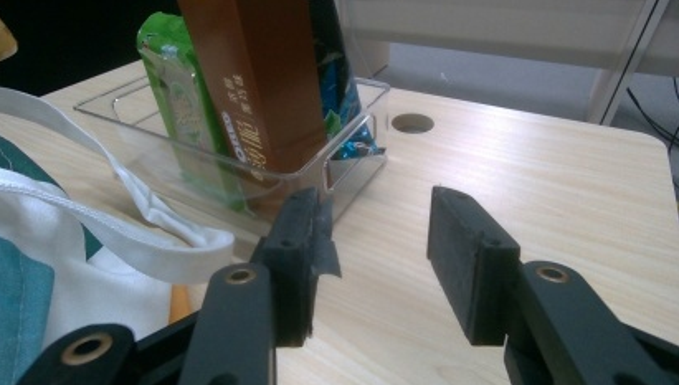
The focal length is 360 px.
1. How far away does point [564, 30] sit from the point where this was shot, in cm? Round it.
135
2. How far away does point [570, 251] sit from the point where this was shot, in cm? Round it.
26
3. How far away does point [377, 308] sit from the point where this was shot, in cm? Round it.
24
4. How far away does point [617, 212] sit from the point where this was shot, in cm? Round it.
29
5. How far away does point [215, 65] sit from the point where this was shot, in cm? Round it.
21
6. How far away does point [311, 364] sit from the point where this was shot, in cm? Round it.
21
